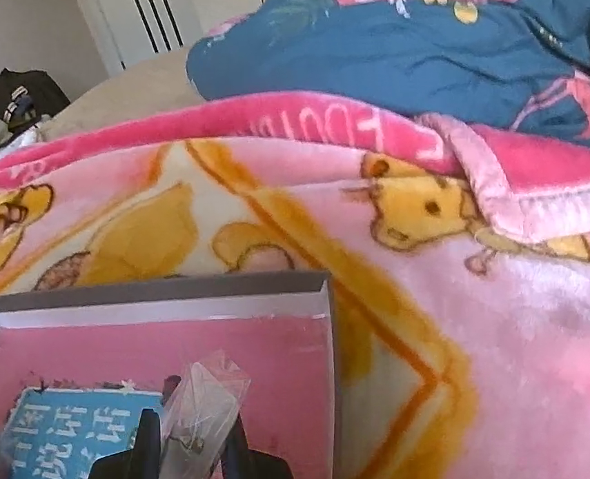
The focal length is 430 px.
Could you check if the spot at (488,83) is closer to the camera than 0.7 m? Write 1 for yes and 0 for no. 1
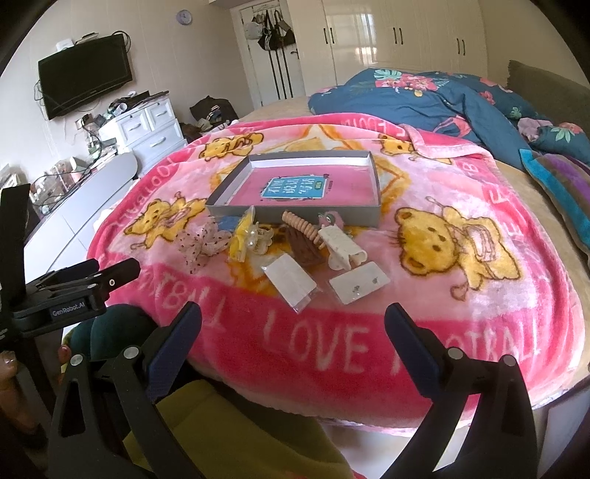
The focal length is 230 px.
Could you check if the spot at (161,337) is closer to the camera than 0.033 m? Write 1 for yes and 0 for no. 0
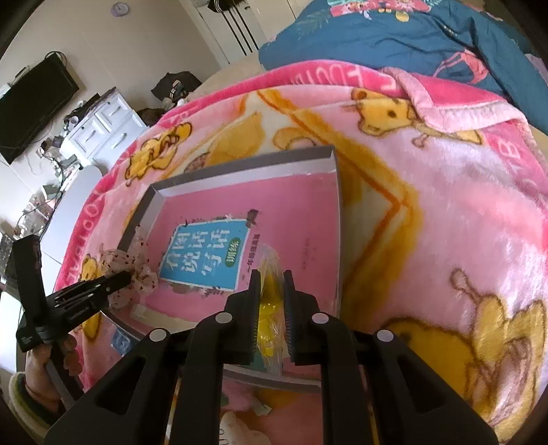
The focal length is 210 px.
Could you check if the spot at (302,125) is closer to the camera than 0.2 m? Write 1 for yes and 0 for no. 0
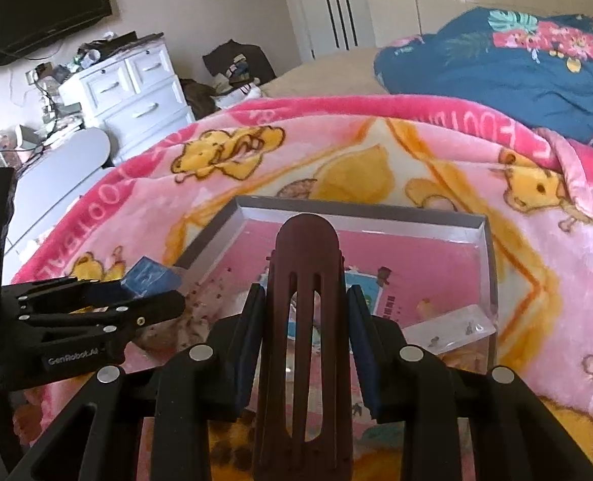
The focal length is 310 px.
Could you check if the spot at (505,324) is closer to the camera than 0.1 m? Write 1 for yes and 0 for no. 0
